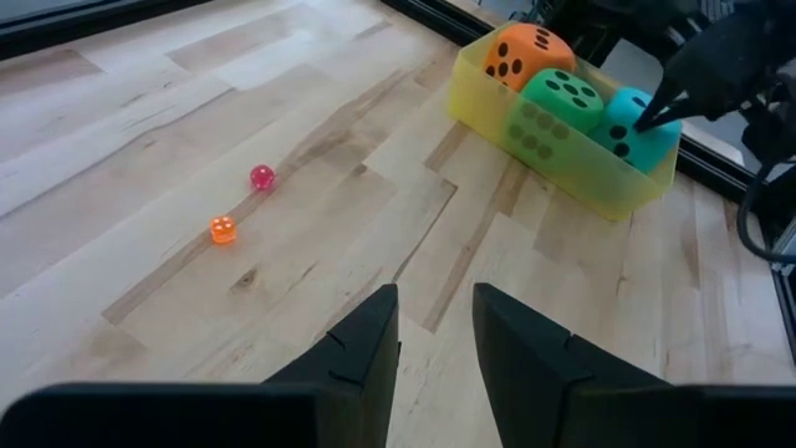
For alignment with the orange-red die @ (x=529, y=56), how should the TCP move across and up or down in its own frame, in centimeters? 13.5 to the right, then 8.3 up
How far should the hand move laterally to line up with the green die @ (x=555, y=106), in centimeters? 14.2 to the right
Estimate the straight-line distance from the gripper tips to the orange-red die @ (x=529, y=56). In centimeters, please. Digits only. 43.6
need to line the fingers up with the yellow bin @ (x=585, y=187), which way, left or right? right
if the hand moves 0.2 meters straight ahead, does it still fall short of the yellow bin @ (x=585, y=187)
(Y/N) Y
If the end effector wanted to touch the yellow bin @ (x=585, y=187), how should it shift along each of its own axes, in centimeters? 18.1 to the right, then 4.8 down, then 31.4 forward
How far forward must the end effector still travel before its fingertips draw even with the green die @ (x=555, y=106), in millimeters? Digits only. 321
